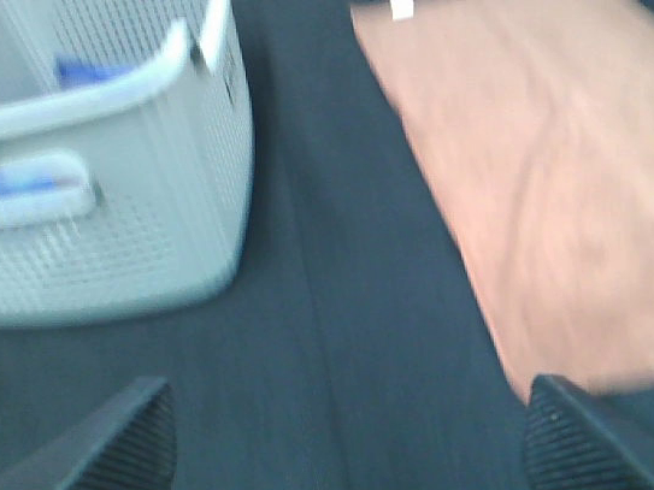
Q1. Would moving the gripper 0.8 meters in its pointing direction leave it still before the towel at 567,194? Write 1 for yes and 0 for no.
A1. 0

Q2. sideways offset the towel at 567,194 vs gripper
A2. right: 0.195 meters

